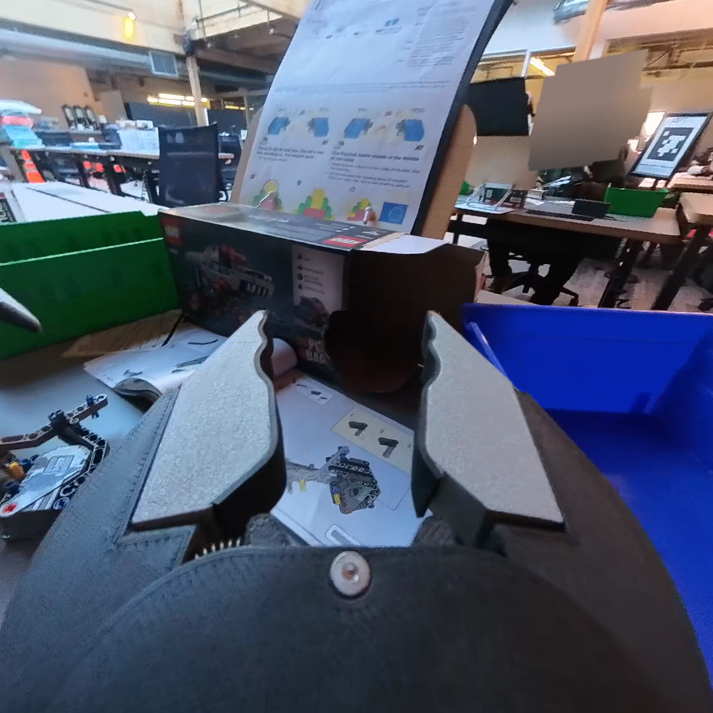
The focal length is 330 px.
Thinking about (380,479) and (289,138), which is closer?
(380,479)

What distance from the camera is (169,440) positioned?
7.5 centimetres

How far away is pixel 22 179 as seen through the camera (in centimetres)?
434.9

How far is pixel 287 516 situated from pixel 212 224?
11.06 inches

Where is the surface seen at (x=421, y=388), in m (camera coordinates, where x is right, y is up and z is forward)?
(0.065, -0.032, 0.347)

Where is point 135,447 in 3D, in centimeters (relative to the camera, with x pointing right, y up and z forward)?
(-4.9, -2.0, 7.3)

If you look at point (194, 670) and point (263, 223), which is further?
point (263, 223)

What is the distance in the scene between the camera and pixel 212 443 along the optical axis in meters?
0.075

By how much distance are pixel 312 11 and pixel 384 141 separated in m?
0.286

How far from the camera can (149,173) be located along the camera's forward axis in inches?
122.36

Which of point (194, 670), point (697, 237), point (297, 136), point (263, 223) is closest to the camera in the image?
point (194, 670)

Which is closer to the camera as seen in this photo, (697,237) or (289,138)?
(289,138)

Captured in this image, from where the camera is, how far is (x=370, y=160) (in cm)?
40.2

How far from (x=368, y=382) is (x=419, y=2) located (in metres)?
0.485

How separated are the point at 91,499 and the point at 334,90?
530mm

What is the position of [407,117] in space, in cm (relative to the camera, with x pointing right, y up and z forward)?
(5.9, 28.2, 38.3)

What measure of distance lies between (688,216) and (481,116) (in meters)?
0.834

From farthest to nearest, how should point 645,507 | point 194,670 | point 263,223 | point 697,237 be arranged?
point 697,237 → point 263,223 → point 645,507 → point 194,670

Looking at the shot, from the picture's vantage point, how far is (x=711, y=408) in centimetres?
27.7

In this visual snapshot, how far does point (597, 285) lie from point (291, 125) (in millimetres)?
3075

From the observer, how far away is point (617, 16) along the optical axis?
4.586 metres

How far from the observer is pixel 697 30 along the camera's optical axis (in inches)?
165.97

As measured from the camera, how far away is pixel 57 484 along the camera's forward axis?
0.669 feet
